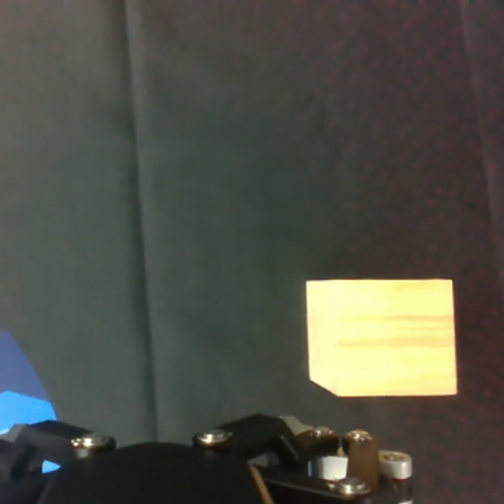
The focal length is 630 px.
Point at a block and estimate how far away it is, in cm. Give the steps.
Location: (380, 321)
Endpoints: (309, 339), (454, 337)
Size in the image = sqrt((454 - 309)^2 + (339 - 337)^2) = 145 px
True size: about 7.8 cm
Distance = focal length * true size / size in the image = 630 * 7.8 / 145 = 33.9 cm
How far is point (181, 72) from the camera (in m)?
0.392
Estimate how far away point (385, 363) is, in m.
0.322
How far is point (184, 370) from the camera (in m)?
0.378
